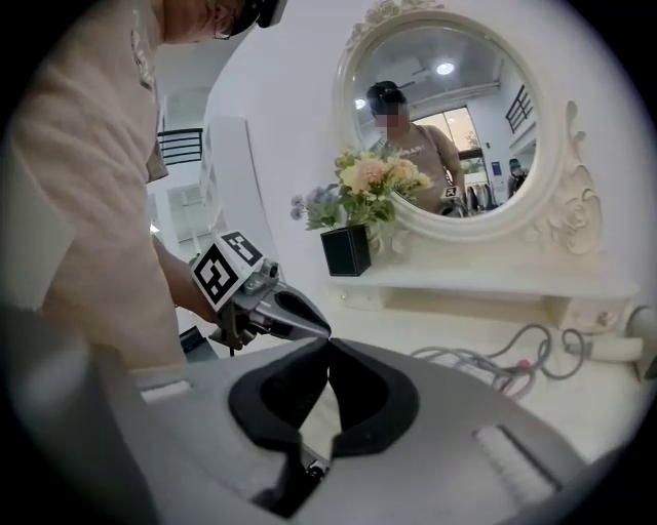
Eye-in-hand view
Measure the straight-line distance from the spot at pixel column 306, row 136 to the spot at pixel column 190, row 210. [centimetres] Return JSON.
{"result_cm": 413.9}
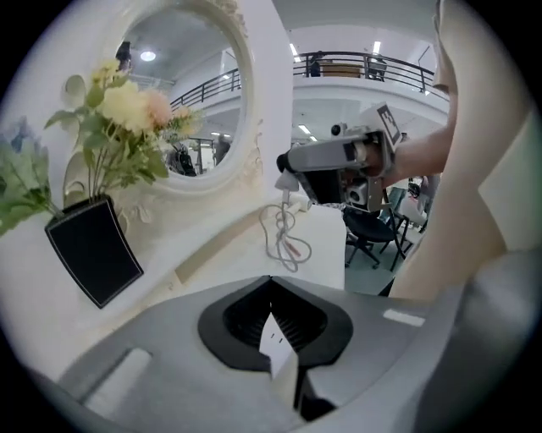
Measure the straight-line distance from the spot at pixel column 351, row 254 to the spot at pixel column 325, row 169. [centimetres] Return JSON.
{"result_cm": 170.5}
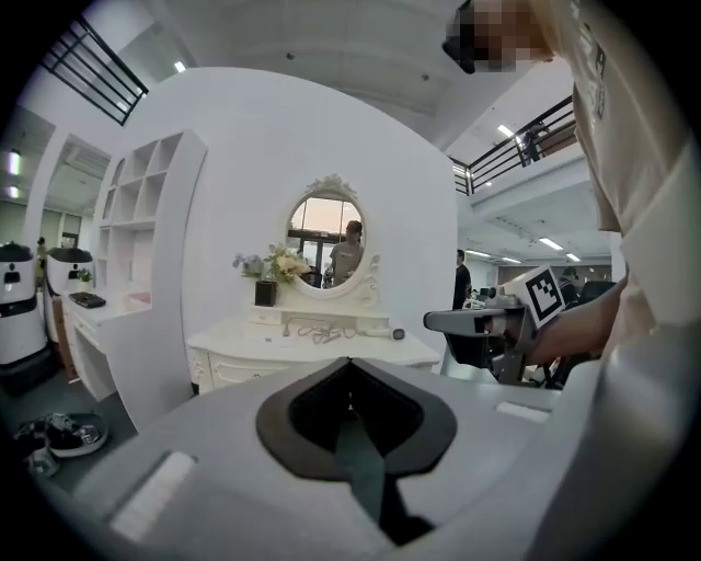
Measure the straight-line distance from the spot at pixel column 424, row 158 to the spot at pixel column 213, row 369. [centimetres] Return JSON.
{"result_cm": 179.2}
